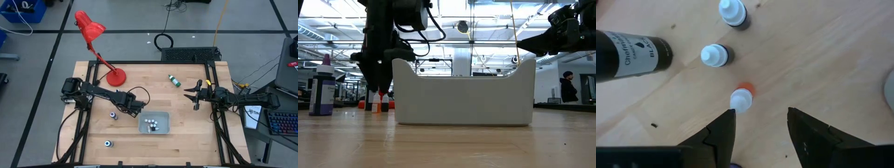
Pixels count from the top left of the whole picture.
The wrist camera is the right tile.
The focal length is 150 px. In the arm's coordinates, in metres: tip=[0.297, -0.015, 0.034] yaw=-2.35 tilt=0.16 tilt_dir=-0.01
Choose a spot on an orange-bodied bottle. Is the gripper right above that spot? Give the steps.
Orange-bodied bottle: at (741, 99)
Going straight down, the gripper lands at: (761, 94)
Error right in the picture ≈ -0.014 m
Error up in the picture ≈ 0.009 m (as if seen from straight overhead; perspective puts the point's pixel below the landing spot)
Picture right, in the arm's axes = (cos(yaw), sin(yaw)) = (cos(-2.35), sin(-2.35)) = (-0.703, -0.711)
Picture up, in the arm's axes = (-sin(yaw), cos(yaw)) = (0.711, -0.703)
Move = error right × picture right + error up × picture up = -0.014 × (-0.703, -0.711) + 0.009 × (0.711, -0.703) = (0.016, 0.004) m
Target = tip + move = (0.297, -0.015) + (0.016, 0.004) = (0.313, -0.011) m
Length of the move = √(0.016² + 0.004²) = 0.016 m
Lined up (within 0.02 m)? 0.016 < 0.02, so yes
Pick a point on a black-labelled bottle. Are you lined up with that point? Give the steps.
Black-labelled bottle: at (630, 53)
Going straight down, the gripper lands at: (761, 94)
Error right in the picture ≈ -0.092 m
Error up in the picture ≈ 0.042 m
Picture right, in the arm's axes = (cos(yaw), sin(yaw)) = (cos(-2.35), sin(-2.35)) = (-0.703, -0.711)
Picture up, in the arm's axes = (-sin(yaw), cos(yaw)) = (0.711, -0.703)
Move = error right × picture right + error up × picture up = -0.092 × (-0.703, -0.711) + 0.042 × (0.711, -0.703) = (0.095, 0.036) m
Target = tip + move = (0.297, -0.015) + (0.095, 0.036) = (0.392, 0.021) m
Length of the move = √(0.095² + 0.036²) = 0.102 m
Lined up (within 0.02 m)? 0.102 ≥ 0.02, so no
